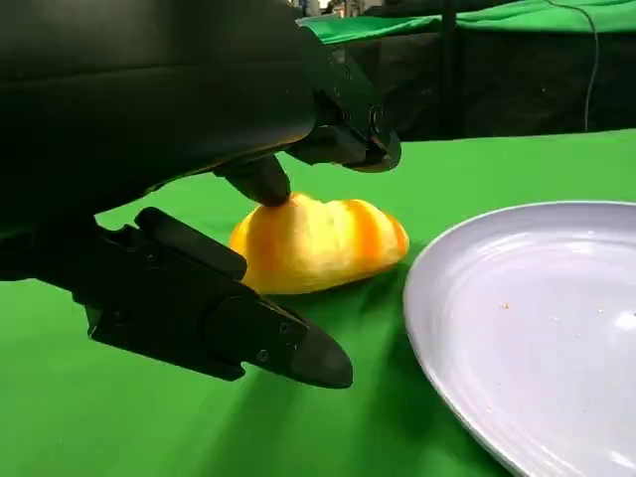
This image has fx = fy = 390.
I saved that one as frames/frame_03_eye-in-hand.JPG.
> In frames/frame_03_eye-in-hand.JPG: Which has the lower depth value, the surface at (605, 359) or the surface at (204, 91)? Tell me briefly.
The surface at (204, 91) is nearer.
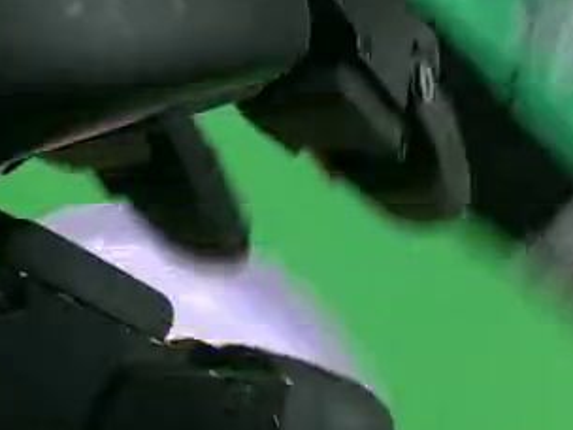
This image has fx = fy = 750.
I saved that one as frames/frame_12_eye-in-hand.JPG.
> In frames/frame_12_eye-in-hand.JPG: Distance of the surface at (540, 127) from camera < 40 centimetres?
no
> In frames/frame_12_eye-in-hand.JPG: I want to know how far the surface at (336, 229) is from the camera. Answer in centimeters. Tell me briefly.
48.0 centimetres.
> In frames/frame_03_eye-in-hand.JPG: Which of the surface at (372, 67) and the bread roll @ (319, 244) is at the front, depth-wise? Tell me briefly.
Should be the bread roll @ (319, 244).
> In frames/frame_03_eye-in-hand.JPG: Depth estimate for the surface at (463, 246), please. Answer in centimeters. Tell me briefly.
About 22.4 centimetres from the camera.
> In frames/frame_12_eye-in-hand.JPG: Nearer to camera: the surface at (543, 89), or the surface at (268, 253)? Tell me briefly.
Looks like the surface at (268, 253).
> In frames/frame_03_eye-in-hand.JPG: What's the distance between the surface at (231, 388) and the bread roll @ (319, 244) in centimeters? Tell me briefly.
They're about 8.0 centimetres apart.
